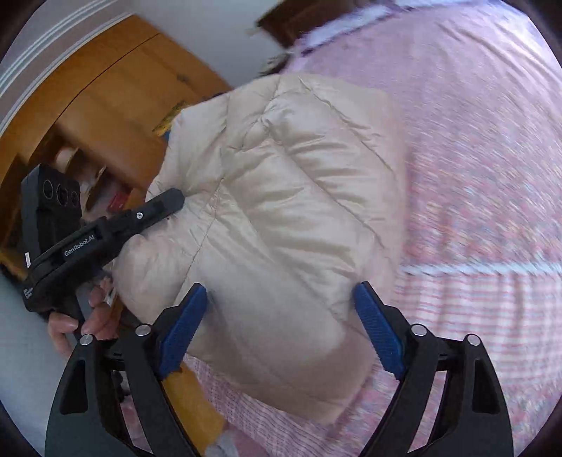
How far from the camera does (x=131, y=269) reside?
0.424 feet

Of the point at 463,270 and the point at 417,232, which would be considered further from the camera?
the point at 417,232

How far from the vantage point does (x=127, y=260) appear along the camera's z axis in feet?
0.431

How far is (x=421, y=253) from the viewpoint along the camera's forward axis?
0.508 feet

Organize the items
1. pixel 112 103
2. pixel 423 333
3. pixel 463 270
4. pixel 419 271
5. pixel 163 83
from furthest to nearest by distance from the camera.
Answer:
pixel 163 83
pixel 112 103
pixel 419 271
pixel 463 270
pixel 423 333

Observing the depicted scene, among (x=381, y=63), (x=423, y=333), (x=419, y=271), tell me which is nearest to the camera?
(x=423, y=333)

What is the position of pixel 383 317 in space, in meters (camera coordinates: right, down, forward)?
(0.047, 0.040, 0.085)

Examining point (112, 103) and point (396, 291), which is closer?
point (396, 291)

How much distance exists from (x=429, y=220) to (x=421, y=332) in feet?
0.435

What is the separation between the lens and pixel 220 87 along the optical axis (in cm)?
203.4

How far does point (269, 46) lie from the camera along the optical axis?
60.60 inches

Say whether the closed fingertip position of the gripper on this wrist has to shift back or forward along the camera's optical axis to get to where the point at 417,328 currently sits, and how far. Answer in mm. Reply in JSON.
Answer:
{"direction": "back", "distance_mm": 59}

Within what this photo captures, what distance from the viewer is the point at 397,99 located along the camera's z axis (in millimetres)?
285

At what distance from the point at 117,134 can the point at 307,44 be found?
1729mm

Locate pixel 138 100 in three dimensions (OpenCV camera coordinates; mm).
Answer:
(-1345, -1243, 1479)

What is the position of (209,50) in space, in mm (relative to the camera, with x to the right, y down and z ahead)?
(-765, -1980, 1694)

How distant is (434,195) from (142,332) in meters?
0.240

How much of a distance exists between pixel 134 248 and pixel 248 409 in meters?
0.200

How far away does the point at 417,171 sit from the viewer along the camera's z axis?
7.79 inches

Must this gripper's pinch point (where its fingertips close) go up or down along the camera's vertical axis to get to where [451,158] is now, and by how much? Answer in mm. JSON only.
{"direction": "up", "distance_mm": 111}

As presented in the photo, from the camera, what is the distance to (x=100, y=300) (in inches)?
5.95

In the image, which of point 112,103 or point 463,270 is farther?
point 112,103

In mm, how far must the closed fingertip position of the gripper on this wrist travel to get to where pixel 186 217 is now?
99

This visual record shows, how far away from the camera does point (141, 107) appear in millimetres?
1511

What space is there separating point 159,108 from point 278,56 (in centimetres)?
124.2

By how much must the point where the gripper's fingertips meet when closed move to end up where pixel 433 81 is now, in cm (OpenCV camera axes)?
(25.6, -28.3, 9.6)

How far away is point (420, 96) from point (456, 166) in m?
0.175
